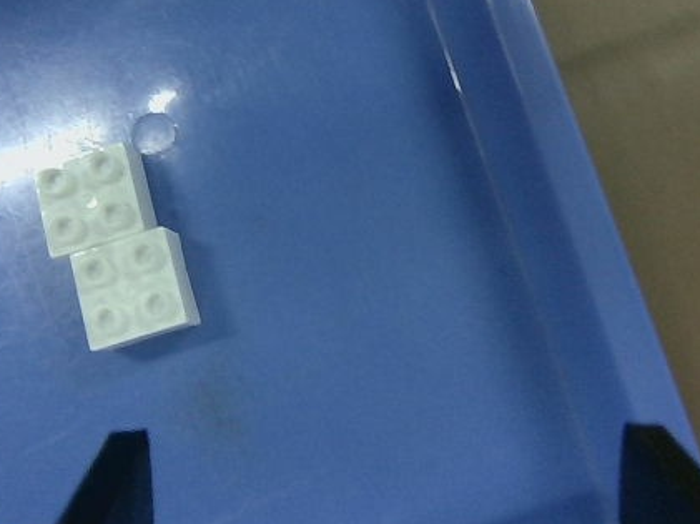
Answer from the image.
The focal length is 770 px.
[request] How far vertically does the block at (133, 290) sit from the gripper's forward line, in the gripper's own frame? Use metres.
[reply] 0.012 m up
